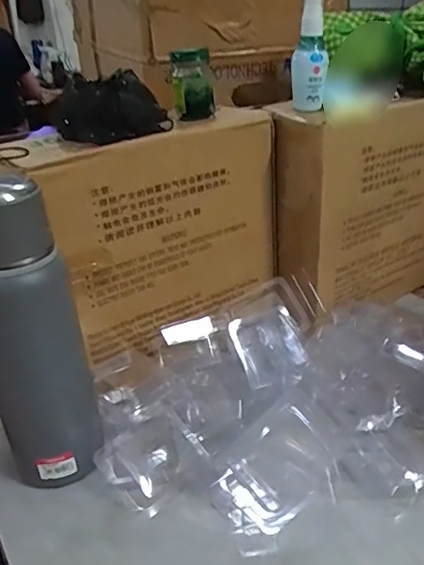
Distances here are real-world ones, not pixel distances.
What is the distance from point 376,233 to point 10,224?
0.455 metres

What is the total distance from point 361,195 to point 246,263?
158mm

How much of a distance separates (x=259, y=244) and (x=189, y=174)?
5.38 inches

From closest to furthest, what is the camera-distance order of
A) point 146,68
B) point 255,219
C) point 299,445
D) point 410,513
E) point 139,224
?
1. point 410,513
2. point 299,445
3. point 139,224
4. point 255,219
5. point 146,68

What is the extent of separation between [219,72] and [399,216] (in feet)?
1.060

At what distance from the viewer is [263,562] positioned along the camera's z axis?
415 mm

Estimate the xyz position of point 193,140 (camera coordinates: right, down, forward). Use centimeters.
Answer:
(-1.8, -14.2, 54.6)

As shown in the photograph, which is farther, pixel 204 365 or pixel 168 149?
pixel 204 365

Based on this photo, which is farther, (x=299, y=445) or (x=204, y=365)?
(x=204, y=365)

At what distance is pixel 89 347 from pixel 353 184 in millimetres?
346

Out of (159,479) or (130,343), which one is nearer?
(159,479)

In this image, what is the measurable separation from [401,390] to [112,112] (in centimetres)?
39.6

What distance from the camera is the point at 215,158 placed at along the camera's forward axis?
56.7 centimetres

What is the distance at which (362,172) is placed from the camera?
618 mm

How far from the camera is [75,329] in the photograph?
0.455m

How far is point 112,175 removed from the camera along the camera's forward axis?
0.506 m

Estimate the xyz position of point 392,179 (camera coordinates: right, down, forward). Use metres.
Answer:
(0.223, -0.127, 0.658)

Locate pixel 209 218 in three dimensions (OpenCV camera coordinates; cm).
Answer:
(-0.2, -7.0, 59.5)

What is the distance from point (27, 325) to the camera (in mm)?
436

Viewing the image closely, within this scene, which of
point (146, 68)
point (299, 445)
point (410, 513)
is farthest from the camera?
point (146, 68)

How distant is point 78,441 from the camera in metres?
0.499

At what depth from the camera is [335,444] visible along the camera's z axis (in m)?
0.498

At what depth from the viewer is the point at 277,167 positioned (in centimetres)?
63.0
